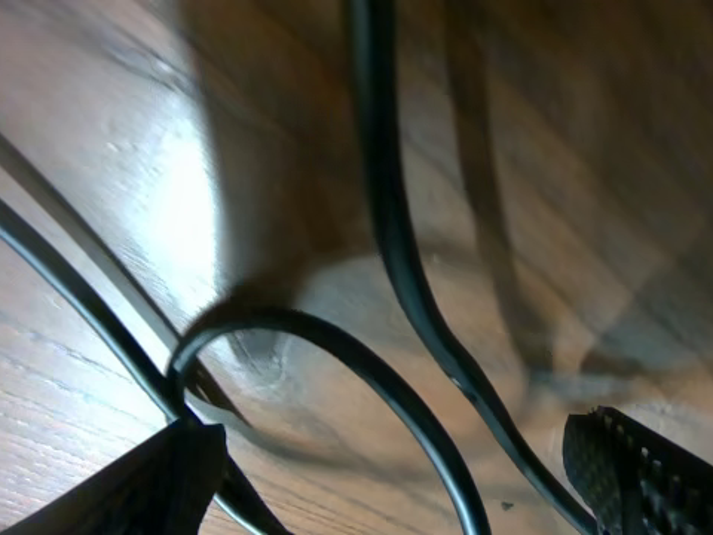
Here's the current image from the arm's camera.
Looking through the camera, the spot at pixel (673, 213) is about 7.4 cm away.
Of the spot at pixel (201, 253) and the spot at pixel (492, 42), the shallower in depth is the spot at pixel (492, 42).
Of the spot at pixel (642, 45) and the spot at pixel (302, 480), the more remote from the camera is the spot at pixel (302, 480).
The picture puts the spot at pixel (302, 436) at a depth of 12.3 cm.
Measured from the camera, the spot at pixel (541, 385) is 10.3 cm away.
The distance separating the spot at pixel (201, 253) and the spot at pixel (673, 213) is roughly 8.1 cm.
